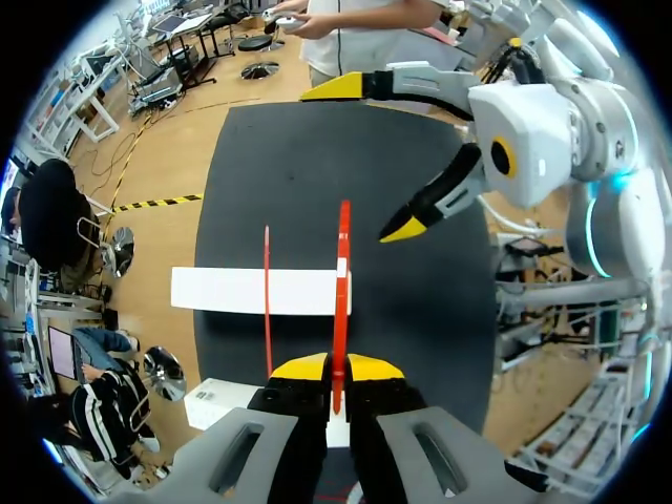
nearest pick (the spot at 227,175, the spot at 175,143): spot at 227,175
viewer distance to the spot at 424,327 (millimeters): 422
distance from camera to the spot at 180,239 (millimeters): 1102
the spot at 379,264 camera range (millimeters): 433
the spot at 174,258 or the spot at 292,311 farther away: spot at 174,258
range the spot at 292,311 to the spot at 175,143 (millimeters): 1809
